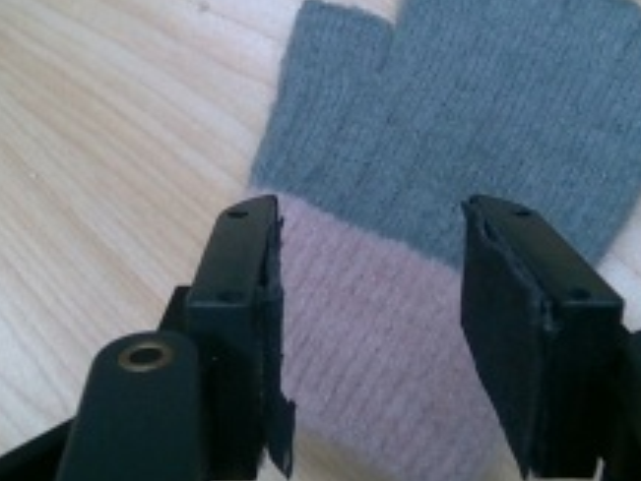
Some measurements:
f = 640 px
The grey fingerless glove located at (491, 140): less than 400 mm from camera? Yes.
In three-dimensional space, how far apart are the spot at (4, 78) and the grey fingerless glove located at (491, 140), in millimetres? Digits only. 150
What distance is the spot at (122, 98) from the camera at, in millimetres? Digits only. 193
